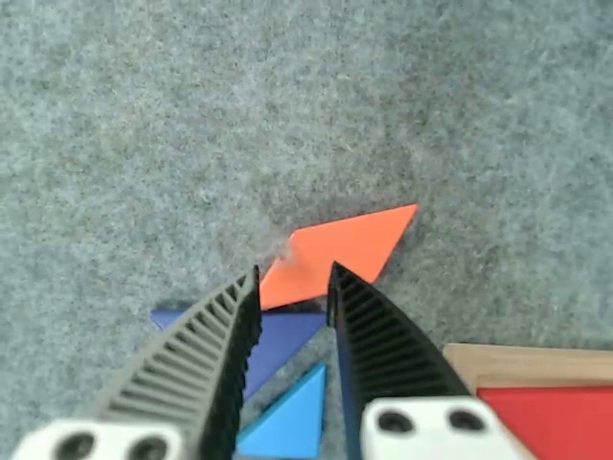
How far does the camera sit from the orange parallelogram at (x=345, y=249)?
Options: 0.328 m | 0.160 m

0.160 m

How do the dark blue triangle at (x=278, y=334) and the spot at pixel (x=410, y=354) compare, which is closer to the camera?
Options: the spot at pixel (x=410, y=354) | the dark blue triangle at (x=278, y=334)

the spot at pixel (x=410, y=354)

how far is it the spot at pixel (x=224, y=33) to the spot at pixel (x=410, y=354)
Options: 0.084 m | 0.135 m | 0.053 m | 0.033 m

0.135 m

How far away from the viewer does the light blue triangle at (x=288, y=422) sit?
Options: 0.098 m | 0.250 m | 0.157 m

0.157 m

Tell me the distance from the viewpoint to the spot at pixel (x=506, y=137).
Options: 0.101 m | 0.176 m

0.176 m

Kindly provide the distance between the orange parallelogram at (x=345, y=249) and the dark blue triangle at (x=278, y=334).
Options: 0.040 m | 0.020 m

0.040 m

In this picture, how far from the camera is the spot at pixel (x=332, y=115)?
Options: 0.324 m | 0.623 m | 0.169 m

0.169 m

